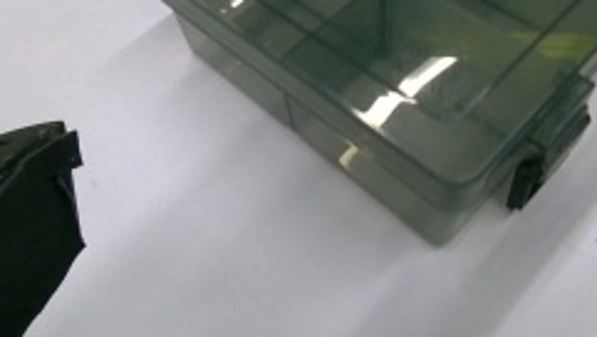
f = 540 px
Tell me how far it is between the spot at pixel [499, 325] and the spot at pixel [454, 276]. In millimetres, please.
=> 18 millimetres
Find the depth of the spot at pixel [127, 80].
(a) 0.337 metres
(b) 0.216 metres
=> b
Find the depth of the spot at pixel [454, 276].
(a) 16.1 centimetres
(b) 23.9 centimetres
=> a
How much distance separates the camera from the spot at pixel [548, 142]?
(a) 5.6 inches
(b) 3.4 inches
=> a
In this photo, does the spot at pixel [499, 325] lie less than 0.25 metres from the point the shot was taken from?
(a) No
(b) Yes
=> b
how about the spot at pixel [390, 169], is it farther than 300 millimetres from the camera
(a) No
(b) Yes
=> a
